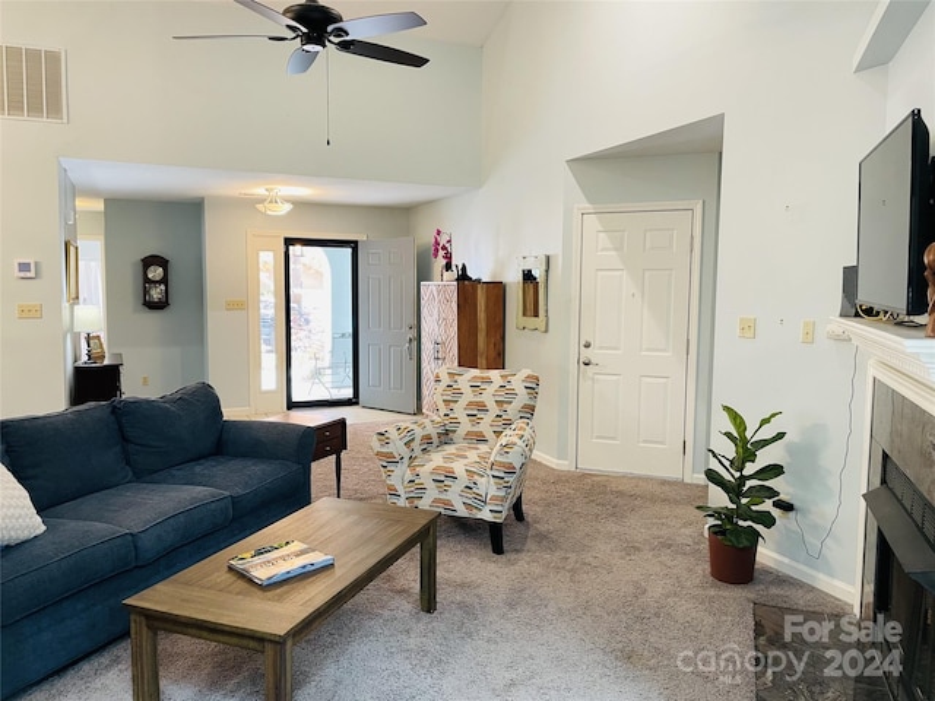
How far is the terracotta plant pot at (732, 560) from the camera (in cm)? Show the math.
Edges: (719, 535), (719, 582)
Real size ≈ 21.9 cm
Size in the image = 582 - 535 = 47 px
Focal length ≈ 660 px
Depth = focal length × real size / size in the image = 660 × 21.9 / 47 = 307.5 cm
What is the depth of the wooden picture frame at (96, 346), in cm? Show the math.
Edges: (93, 333), (99, 363)
Real size ≈ 29.2 cm
Size in the image = √((99 - 93)² + (363 - 333)²) = 31 px
Depth = focal length × real size / size in the image = 660 × 29.2 / 31 = 621.7 cm
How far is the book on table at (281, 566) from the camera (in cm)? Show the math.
Edges: (228, 567), (334, 559)
Real size ≈ 36.2 cm
Size in the image = √((334 - 228)² + (567 - 559)²) = 106 px
Depth = focal length × real size / size in the image = 660 × 36.2 / 106 = 225.4 cm
